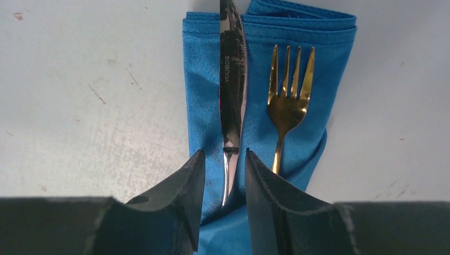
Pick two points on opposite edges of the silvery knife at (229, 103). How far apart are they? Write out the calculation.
True size ≈ 1.5 cm
Edges: (219, 103), (245, 103)
Size in pixels = 245 − 219 = 26 px
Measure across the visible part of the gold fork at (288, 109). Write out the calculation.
True size ≈ 2.4 cm
Edges: (267, 108), (306, 111)
Size in pixels = √((306 − 267)² + (111 − 108)²) = 39 px
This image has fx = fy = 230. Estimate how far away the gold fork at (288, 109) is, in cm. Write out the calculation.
Depth = focal length × true size ÷ size in pixels = 230 × 2.4 ÷ 39 = 14.2 cm
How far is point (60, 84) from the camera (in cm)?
14.9
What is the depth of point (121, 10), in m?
0.128
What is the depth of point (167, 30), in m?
0.132
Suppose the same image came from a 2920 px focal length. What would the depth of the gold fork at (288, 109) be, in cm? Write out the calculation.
Depth = focal length × true size ÷ size in pixels = 2920 × 2.4 ÷ 39 = 179.7 cm
